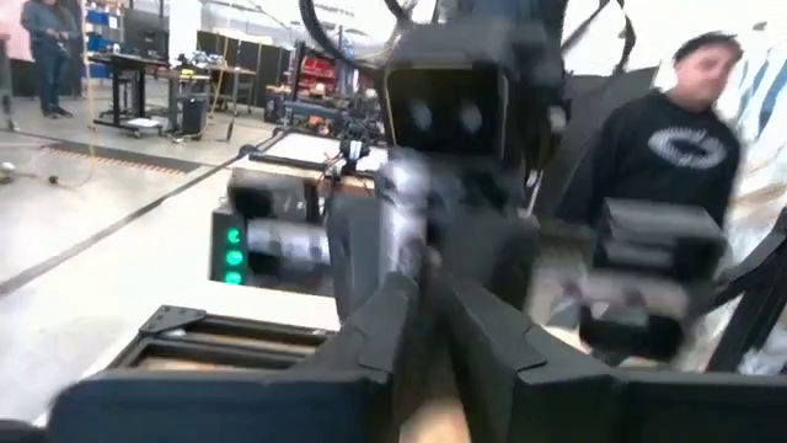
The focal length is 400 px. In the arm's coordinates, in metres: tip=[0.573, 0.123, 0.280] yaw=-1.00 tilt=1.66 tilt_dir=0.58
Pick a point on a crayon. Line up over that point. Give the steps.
Crayon: at (400, 234)
Where the gripper would land: (424, 337)
Gap right in the image ~ -0.010 m
Gap up in the image ~ 0.028 m
Image right, in the arm's axes = (cos(yaw), sin(yaw)) = (cos(-1.00), sin(-1.00)) = (0.540, -0.841)
Image up, in the arm's axes = (-sin(yaw), cos(yaw)) = (0.841, 0.540)
Move = gap right * image right + gap up * image up = -0.010 * (0.540, -0.841) + 0.028 * (0.841, 0.540) = (0.018, 0.024) m
Target = tip + move = (0.573, 0.123) + (0.018, 0.024) = (0.591, 0.147) m
Distance to move = sqrt(0.018**2 + 0.024**2) = 0.030 m
Lined up already (within 0.02 m)? 0.030 >= 0.02, so no
